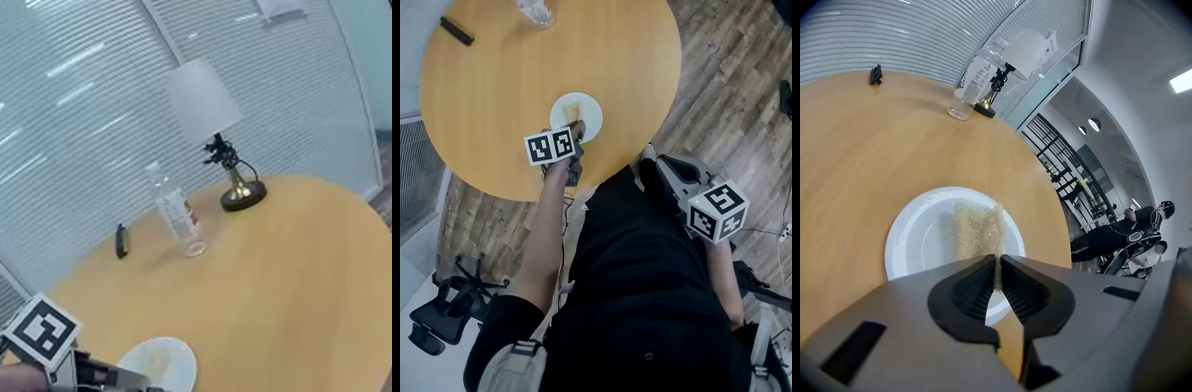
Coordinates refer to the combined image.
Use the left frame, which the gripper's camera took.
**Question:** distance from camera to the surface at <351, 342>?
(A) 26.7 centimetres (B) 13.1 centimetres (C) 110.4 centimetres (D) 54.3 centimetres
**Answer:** A

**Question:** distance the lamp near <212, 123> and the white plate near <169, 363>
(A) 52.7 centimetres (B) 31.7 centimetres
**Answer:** A

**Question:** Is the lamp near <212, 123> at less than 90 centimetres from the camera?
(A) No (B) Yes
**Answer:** B

